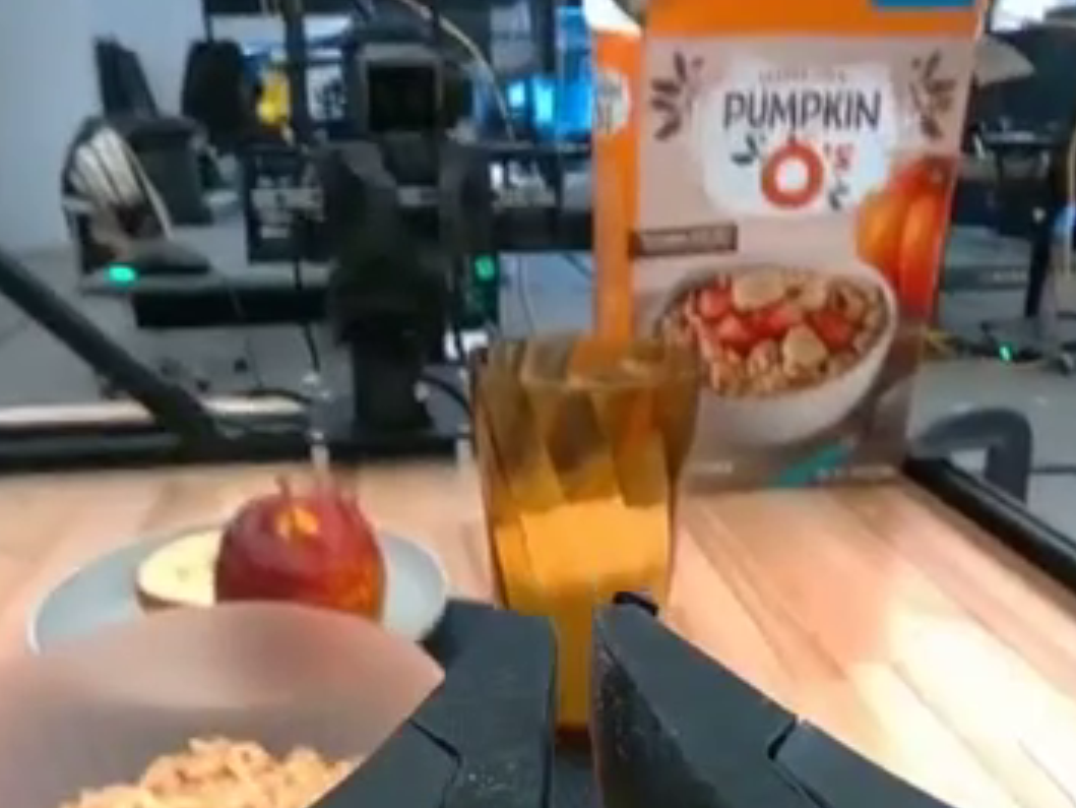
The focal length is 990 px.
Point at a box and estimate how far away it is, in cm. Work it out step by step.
Pixel: (781, 89)
Edge pixels: (595, 219), (949, 208)
Span in the image = sqrt((949 - 595)**2 + (219 - 208)**2) = 354 px
Actual span ~ 22.0 cm
Distance = focal length * actual span / span in the image = 990 * 22.0 / 354 = 61.5 cm
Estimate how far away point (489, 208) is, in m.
0.581
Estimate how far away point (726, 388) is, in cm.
64.3
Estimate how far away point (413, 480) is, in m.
0.702
